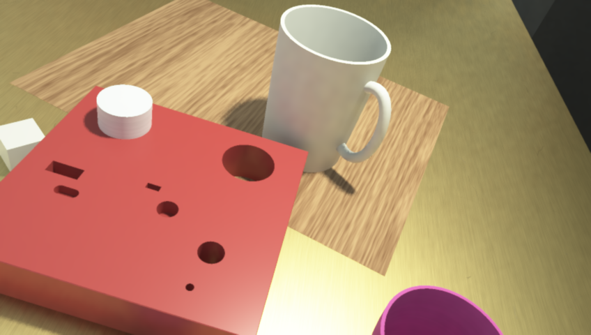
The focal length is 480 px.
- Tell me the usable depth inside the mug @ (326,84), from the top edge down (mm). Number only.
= 124
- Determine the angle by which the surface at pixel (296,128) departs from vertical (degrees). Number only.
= 3
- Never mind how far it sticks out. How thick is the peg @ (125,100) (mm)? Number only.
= 42
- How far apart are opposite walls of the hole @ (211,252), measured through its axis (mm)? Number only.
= 19
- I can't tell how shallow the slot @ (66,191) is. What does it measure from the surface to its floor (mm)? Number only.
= 7
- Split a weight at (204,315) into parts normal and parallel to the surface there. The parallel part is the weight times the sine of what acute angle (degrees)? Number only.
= 0
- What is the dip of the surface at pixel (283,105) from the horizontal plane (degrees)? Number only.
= 87
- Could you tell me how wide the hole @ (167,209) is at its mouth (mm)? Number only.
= 15
